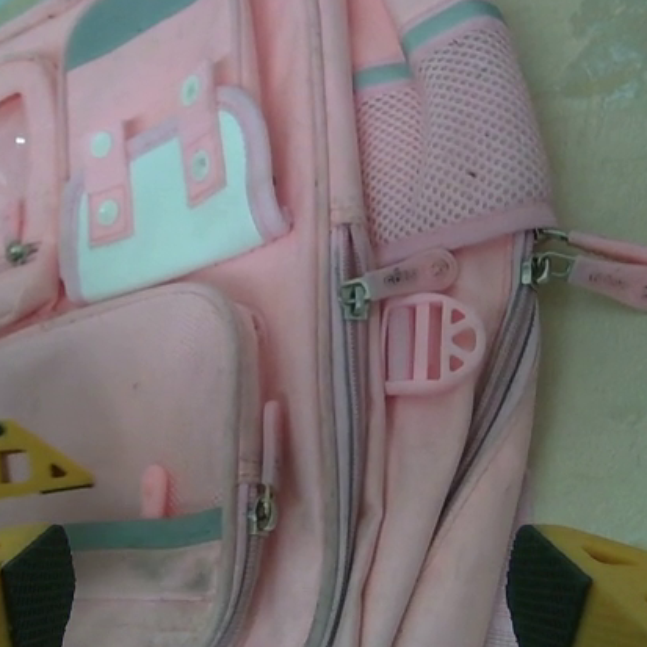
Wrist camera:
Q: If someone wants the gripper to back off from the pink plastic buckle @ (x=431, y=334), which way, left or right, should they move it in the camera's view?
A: left
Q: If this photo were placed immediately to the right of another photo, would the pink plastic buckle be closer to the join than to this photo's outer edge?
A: no
